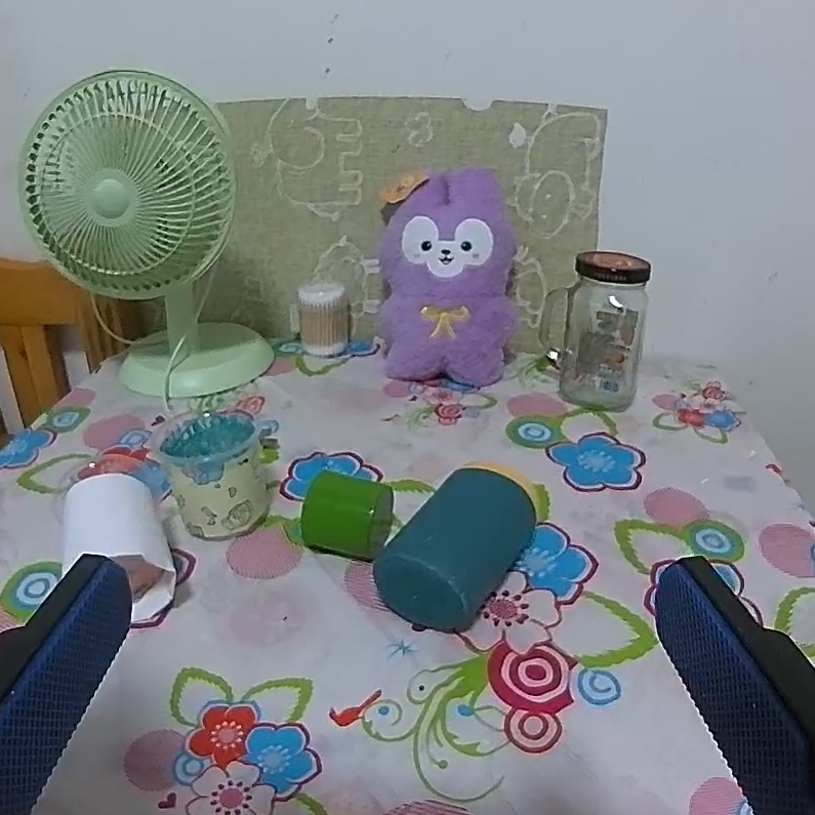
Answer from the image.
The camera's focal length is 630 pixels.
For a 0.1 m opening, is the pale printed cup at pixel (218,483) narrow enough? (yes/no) Yes
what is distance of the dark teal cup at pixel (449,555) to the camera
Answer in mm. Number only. 335
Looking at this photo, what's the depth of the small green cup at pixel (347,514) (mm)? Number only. 386
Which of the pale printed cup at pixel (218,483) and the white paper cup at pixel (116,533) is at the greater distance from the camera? pale printed cup
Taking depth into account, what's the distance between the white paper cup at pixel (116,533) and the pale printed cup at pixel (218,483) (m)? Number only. 0.082
